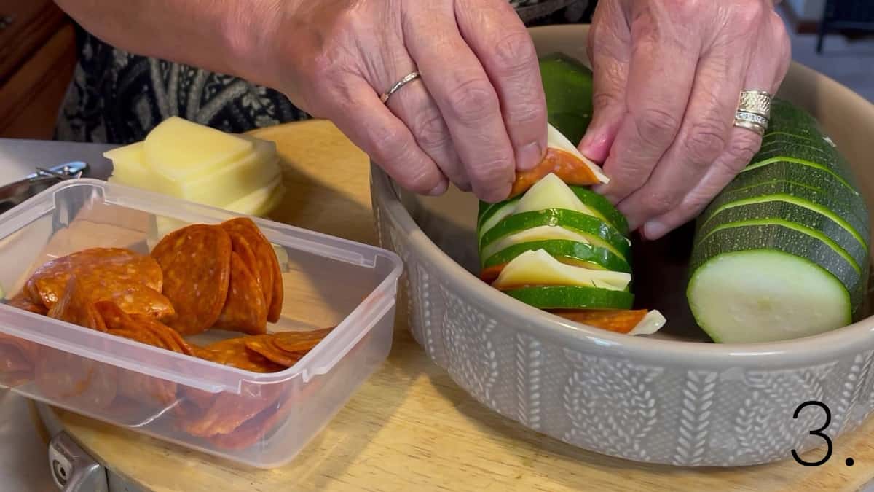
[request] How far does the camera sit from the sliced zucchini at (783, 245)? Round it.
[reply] about 56 centimetres
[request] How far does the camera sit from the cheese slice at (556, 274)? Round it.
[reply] about 55 centimetres
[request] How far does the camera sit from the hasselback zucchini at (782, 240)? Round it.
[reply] about 57 centimetres
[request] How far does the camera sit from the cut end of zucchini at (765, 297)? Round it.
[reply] about 57 centimetres
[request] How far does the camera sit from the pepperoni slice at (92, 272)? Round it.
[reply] about 59 centimetres
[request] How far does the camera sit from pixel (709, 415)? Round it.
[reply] about 52 centimetres
